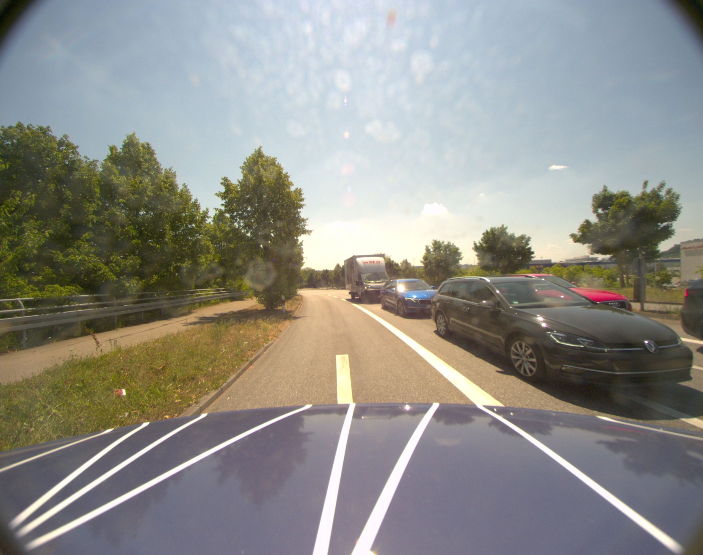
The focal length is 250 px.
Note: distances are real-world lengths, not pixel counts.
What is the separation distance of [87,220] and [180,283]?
14.9 ft

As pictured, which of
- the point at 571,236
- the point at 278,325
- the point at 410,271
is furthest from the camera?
the point at 410,271

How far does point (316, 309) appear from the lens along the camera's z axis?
15144 millimetres

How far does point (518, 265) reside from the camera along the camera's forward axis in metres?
32.9

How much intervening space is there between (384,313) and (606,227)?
66.1 ft

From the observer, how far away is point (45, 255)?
7.34 m

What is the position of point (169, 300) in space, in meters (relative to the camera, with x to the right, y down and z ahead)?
(-8.94, 0.99, 12.03)

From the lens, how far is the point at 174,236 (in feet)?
40.0

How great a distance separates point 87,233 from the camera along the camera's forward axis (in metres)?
9.31

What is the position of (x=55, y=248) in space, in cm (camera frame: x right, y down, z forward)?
(-944, -99, 783)

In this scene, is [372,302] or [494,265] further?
[494,265]

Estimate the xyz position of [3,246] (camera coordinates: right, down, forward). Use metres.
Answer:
(-9.09, -0.88, 6.43)

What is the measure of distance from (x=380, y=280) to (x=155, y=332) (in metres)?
12.4

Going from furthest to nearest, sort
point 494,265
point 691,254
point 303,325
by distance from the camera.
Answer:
1. point 691,254
2. point 494,265
3. point 303,325

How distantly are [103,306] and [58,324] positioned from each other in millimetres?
1479

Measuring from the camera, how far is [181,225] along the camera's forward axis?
39.9 feet

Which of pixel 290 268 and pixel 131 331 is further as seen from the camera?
pixel 290 268

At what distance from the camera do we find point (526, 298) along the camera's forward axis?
4.35m

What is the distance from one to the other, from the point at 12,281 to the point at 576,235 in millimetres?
31506

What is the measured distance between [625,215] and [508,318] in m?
24.5

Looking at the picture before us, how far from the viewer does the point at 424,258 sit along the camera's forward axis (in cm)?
4610

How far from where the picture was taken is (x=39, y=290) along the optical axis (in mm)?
7295

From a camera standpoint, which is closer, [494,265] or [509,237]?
[509,237]
